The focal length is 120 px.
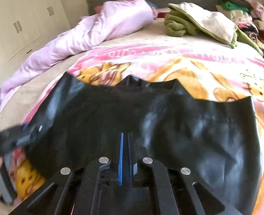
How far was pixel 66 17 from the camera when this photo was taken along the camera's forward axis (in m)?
1.85

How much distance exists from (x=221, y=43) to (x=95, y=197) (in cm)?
79.2

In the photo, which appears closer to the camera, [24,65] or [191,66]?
[191,66]

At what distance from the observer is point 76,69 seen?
1.508 ft

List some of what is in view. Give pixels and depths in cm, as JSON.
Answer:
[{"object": "garment", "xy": [196, 124], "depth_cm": 16.2}]

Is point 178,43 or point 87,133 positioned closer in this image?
point 87,133

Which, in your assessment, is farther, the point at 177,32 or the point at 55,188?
the point at 177,32

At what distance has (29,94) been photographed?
1.578ft

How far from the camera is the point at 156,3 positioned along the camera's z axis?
1.19m

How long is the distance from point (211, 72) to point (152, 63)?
0.624ft

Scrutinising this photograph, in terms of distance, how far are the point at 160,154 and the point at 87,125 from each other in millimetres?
133

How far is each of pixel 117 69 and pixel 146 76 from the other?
0.11 metres

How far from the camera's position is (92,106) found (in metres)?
0.23

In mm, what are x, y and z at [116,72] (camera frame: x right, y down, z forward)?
(-49, -109, 370)

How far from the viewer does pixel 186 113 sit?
0.18 metres

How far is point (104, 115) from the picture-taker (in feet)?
0.69

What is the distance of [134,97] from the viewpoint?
0.22 meters

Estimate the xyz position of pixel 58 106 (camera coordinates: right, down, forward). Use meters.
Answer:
(-0.163, -0.002, 0.238)
